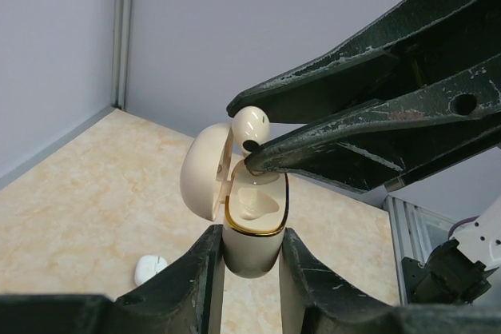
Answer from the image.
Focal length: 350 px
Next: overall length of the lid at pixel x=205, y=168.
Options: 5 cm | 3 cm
3 cm

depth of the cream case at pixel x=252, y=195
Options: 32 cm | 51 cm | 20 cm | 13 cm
13 cm

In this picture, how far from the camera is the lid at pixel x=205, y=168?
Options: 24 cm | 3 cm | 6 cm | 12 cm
12 cm

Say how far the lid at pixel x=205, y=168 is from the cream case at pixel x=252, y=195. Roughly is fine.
2 cm

